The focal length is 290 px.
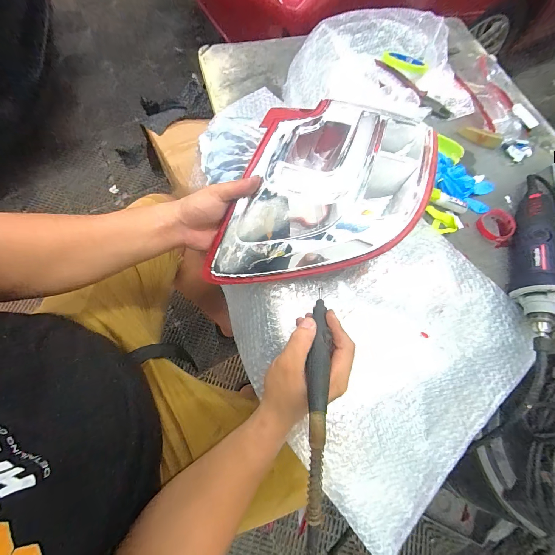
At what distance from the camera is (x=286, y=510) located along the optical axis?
412mm

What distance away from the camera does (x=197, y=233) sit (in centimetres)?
38.9

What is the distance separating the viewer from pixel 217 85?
2.013ft

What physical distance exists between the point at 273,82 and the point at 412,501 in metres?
0.763

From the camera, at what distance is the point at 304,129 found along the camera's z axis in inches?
15.86

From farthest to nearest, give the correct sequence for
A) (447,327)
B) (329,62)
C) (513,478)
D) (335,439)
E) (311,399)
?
(329,62) → (513,478) → (447,327) → (335,439) → (311,399)

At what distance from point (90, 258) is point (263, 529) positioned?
923mm

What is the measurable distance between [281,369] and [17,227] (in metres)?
0.341

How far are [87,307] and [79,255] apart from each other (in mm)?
159

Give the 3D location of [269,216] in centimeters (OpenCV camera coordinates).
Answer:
(-1.0, -7.7, 36.3)

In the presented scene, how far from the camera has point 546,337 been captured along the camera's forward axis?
1.308ft

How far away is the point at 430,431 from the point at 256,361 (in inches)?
9.67

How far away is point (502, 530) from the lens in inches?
29.05

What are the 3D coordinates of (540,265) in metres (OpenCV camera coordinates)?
(0.387, -0.017, 0.424)

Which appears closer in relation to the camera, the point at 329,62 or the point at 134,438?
the point at 134,438

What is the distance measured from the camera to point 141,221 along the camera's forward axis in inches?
14.58

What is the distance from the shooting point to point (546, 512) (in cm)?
41.7

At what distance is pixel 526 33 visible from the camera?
53.58 inches

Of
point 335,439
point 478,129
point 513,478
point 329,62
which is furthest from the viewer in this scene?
point 329,62

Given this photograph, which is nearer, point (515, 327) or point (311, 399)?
point (311, 399)

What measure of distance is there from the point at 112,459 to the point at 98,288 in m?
0.274

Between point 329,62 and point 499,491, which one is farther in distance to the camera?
point 329,62

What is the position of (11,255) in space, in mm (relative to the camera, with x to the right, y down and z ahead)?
(-297, -24, 321)
